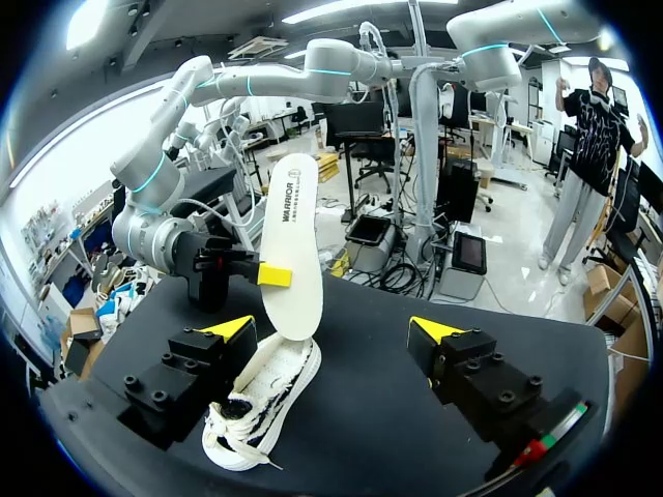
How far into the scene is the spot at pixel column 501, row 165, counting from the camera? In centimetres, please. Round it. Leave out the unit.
264

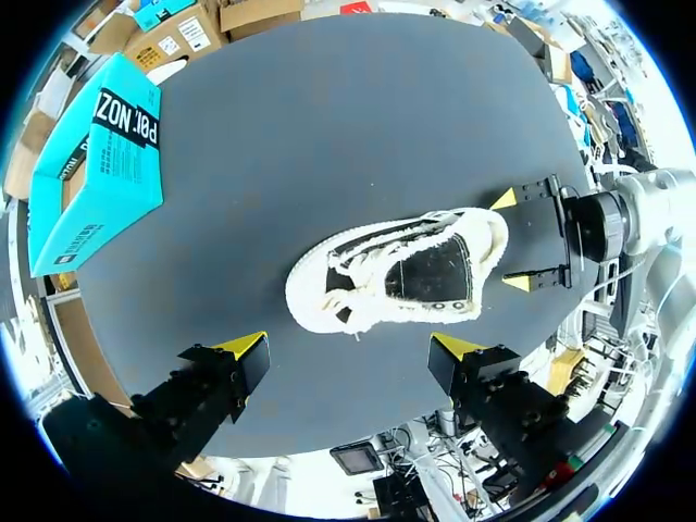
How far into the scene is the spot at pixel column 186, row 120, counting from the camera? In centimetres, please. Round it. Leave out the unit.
23

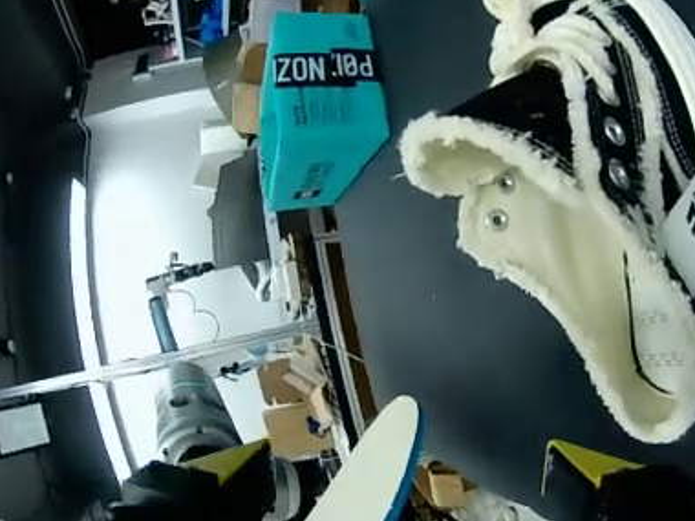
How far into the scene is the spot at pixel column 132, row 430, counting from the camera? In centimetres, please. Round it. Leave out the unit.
294

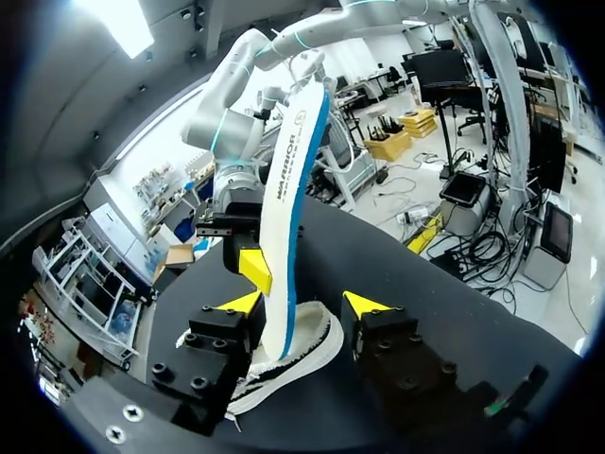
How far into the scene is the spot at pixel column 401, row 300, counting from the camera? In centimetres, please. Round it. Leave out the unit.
22

